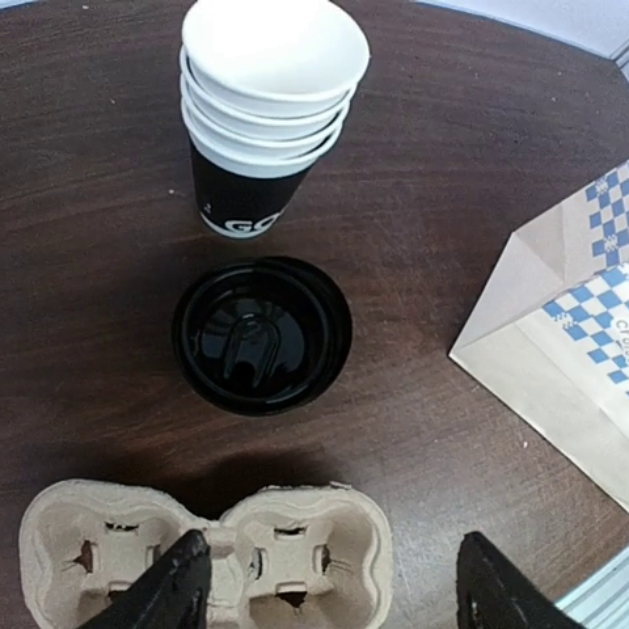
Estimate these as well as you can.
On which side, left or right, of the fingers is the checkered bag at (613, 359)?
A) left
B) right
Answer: B) right
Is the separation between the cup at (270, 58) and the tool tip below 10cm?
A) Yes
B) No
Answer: B) No
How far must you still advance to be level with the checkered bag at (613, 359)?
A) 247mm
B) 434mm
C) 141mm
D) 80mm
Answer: C) 141mm
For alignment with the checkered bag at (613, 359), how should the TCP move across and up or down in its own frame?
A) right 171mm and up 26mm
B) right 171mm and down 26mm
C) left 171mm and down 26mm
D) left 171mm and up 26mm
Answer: B) right 171mm and down 26mm
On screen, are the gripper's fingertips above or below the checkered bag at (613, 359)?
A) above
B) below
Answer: B) below
